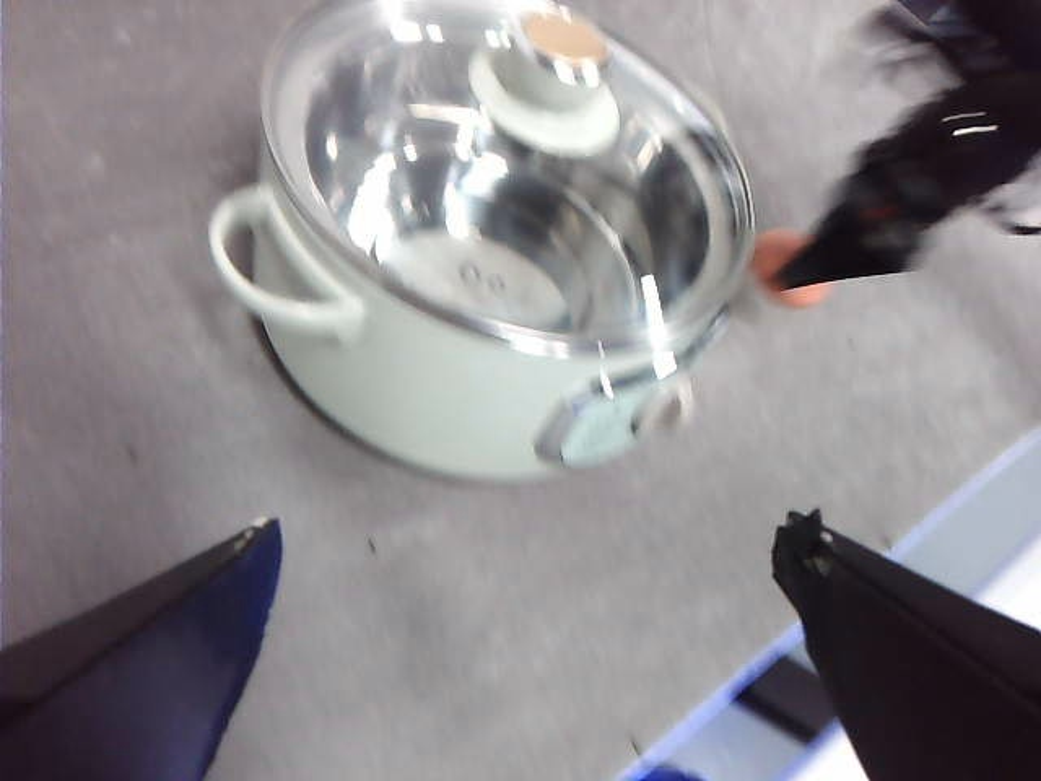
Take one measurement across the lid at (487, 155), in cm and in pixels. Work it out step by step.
Real size ~ 24.0 cm
Edge pixels: (275, 49), (738, 281)
Size in the image = sqrt((738 - 275)**2 + (281 - 49)**2) = 518 px
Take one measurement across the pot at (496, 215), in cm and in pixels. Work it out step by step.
Real size ~ 21.6 cm
Edge pixels: (262, 154), (721, 320)
Size in the image = sqrt((721 - 262)**2 + (320 - 154)**2) = 488 px
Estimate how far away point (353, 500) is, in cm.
38.4
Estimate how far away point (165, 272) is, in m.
0.42
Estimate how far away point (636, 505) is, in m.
0.43
